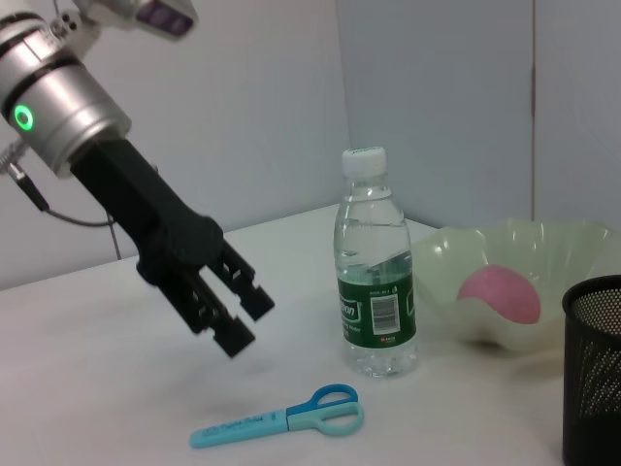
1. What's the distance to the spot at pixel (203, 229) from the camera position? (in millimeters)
393 millimeters
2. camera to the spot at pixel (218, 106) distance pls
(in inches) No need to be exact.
34 inches
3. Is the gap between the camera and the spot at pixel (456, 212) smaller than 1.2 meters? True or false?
true
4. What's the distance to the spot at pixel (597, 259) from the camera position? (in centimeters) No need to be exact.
54 centimeters
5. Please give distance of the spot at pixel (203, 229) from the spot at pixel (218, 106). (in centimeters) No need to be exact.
50 centimeters
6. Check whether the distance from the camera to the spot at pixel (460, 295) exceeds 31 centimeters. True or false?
true
